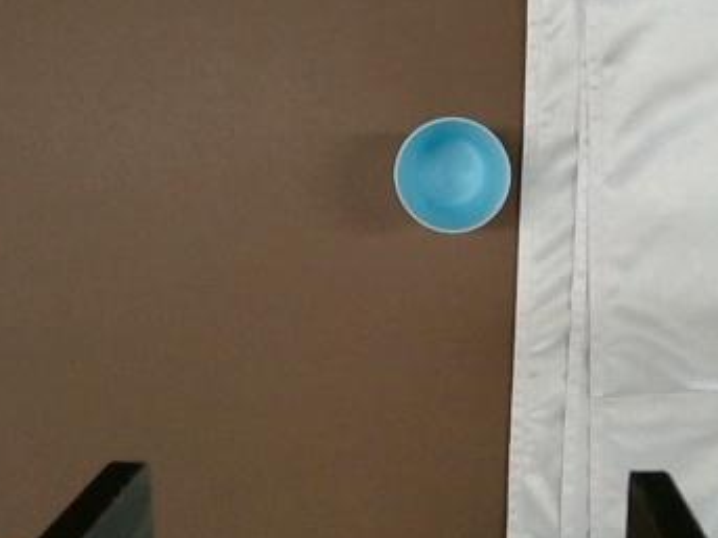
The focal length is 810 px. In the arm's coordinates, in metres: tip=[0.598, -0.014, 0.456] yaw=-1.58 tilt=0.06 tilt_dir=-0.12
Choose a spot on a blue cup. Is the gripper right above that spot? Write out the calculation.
Blue cup: at (451, 170)
Spot straight below the gripper: (426, 267)
Gap right in the picture ≈ 0.020 m
Gap up in the picture ≈ 0.074 m
Picture right, in the arm's axes = (cos(yaw), sin(yaw)) = (cos(-1.58), sin(-1.58)) = (-0.009, -1.000)
Picture up, in the arm's axes = (-sin(yaw), cos(yaw)) = (1.000, -0.009)
Move = gap right × picture right + gap up × picture up = 0.020 × (-0.009, -1.000) + 0.074 × (1.000, -0.009) = (0.074, -0.021) m
Goal = tip + move = (0.598, -0.014) + (0.074, -0.021) = (0.672, -0.035) m
Length of the move = √(0.074² + (-0.021)²) = 0.077 m
Lined up (within 0.02 m)? 0.077 ≥ 0.02, so no
